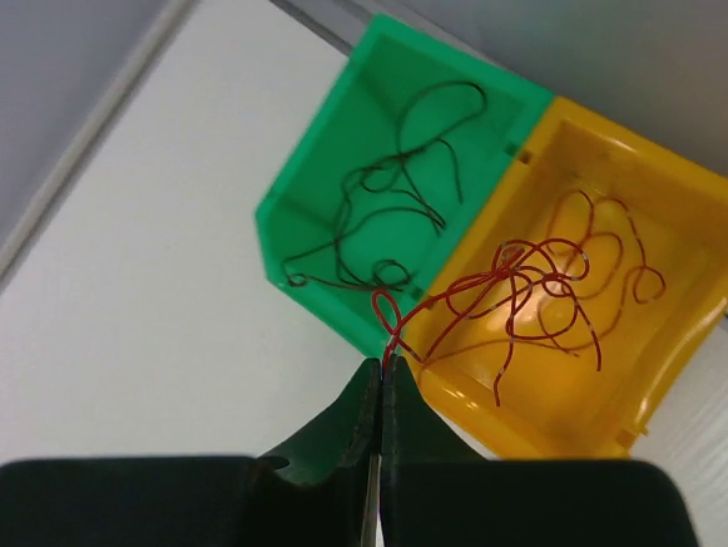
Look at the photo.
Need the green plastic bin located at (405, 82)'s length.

18.1 centimetres

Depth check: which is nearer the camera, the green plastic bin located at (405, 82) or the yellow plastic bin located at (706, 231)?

the yellow plastic bin

